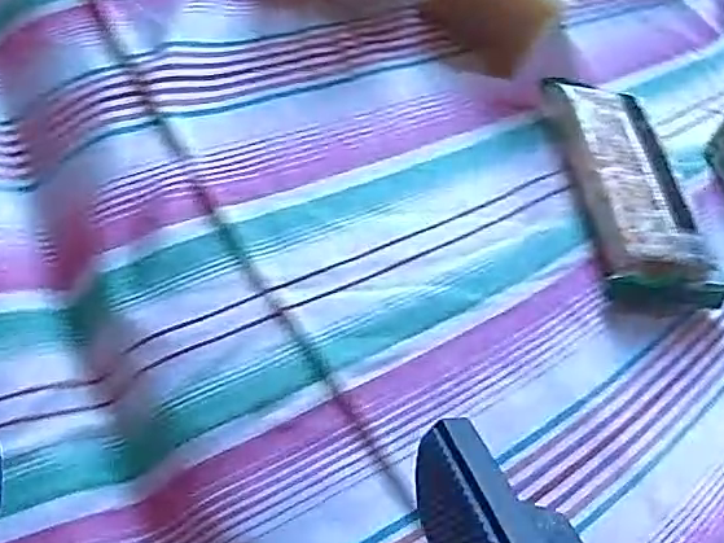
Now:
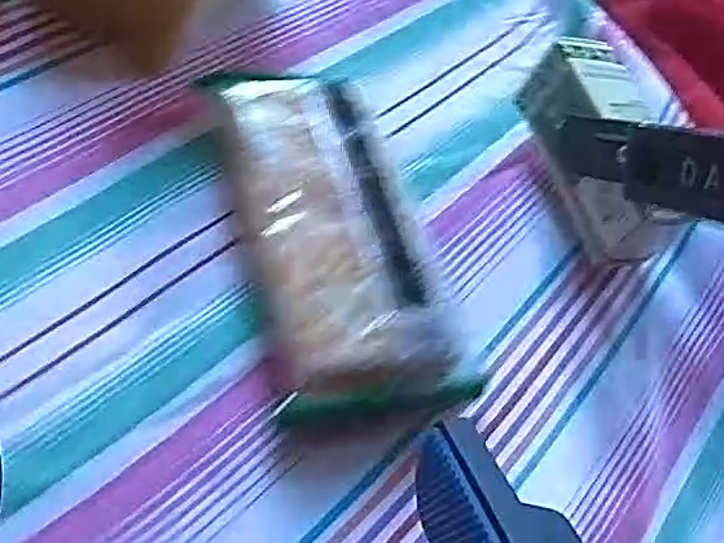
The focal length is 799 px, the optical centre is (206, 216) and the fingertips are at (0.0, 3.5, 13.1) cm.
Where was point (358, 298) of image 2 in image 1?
[656, 219]
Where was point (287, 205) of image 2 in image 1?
[609, 160]
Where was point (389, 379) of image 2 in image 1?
[675, 272]
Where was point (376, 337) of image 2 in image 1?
[669, 242]
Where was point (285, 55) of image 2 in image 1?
[589, 77]
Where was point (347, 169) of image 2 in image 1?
[642, 147]
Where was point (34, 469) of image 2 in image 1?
[464, 293]
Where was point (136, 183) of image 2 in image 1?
[508, 138]
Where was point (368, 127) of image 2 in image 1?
[651, 126]
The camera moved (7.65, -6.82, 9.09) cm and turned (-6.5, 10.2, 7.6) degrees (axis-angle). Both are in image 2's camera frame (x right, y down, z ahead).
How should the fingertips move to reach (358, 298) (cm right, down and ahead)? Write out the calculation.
In image 1: (656, 219)
Lens distortion: noticeable, but triangulation still works here
Corrected for the turn = (656, 219) rotated by (6.5, -10.2, -7.6) degrees = (479, 85)
Disparity in y = 85 − 298 = -213 px
Pixels from centre = 85 − 216 = -131 px
Depth = (focal length × move down − pixels from centre × move ahead) ÷ disparity = (799 × (-6.82) − (-131) × 9.09) ÷ (-213) = (-5449.18 − (-1190.79)) ÷ (-213) = -4258.39 ÷ (-213) = 20.0 cm
Right of the camera = (x − centre x) × depth ÷ focal length = (358 − 206) × 20.0 ÷ 799 = 3.8 cm
Down from the camera = (y − centre y) × depth ÷ focal length = (298 − 216) × 20.0 ÷ 799 = 2.1 cm
Offset = (right, down, depth) − fingertips = (3.8, 2.1, 20.0) − (0.0, 3.5, 13.1) = (3.8, -1.4, 6.9) cm
If I closed now, would that point be between the fingertips? no
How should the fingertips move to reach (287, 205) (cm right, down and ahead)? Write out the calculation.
In image 1: (609, 160)
Lens distortion: too large to triangulate
Estimated depth ≈ 20.5 cm
Right of the camera = (x − centre x) × depth ÷ focal length = (287 − 206) × 20.5 ÷ 799 = 2.1 cm
Down from the camera = (y − centre y) × depth ÷ focal length = (205 − 216) × 20.5 ÷ 799 = -0.3 cm
Offset = (right, down, depth) − fingertips = (2.1, -0.3, 20.5) − (0.0, 3.5, 13.1) = (2.1, -3.8, 7.4) cm
If I closed now, would that point be between the fingertips? no
